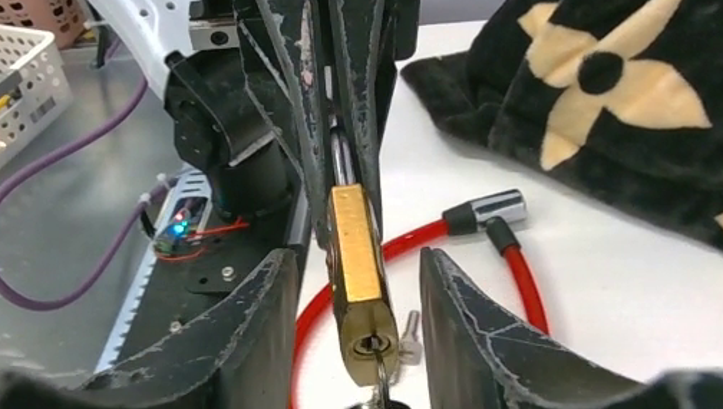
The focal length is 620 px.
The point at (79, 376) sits 42.7 cm from the camera.
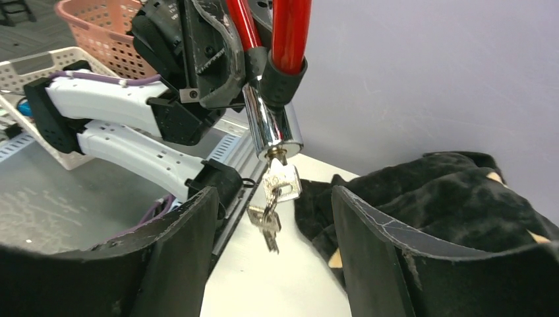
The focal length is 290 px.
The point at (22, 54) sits 207.0 cm from the camera.
